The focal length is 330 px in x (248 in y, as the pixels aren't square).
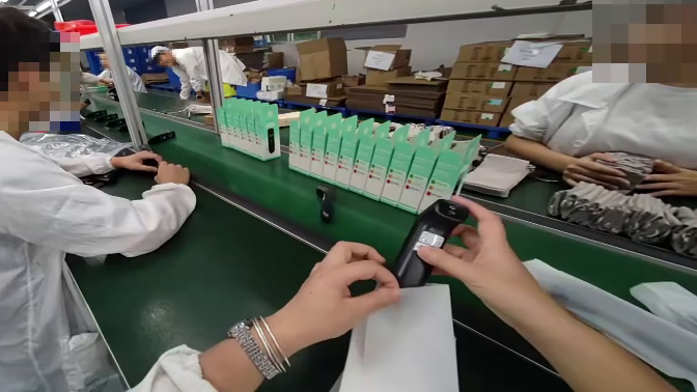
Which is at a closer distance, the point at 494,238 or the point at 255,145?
the point at 494,238

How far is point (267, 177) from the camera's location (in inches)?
40.24

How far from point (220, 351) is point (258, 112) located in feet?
2.590

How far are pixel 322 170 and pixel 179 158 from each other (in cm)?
58.2

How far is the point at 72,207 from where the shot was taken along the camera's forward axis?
0.402 metres

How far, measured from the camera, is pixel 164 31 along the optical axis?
1.937 ft

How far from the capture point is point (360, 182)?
0.805m

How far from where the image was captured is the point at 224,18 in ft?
1.590

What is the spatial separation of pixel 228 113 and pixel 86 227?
69.5 cm

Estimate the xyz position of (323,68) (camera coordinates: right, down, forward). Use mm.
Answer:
(-306, -2302, 4384)

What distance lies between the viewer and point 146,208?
517mm

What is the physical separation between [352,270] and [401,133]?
47.5cm

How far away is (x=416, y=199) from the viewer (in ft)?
2.463

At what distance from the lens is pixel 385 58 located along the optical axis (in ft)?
12.156

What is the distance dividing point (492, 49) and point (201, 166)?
9.982ft

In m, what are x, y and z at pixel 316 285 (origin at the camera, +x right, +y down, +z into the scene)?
(-0.033, 0.116, 0.345)

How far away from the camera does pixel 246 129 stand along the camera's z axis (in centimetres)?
95.6

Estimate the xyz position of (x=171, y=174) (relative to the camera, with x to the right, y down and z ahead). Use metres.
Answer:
(-0.429, -0.066, 0.735)

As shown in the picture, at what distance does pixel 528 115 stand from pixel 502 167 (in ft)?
0.892
